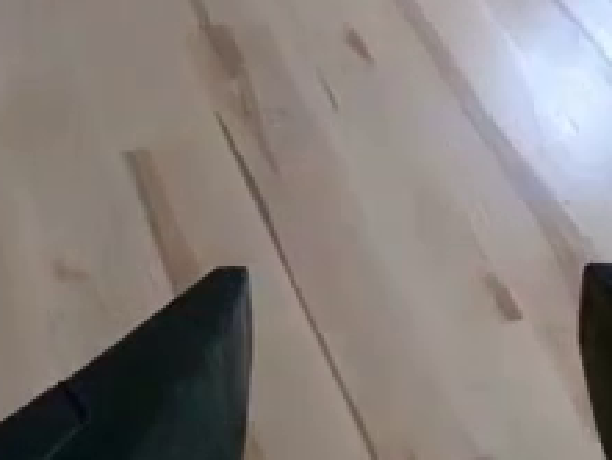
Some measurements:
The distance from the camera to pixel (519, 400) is 339mm.
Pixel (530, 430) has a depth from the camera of 333mm.
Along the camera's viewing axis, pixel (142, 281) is 326mm out.
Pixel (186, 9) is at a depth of 412mm.
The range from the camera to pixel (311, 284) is 345mm.
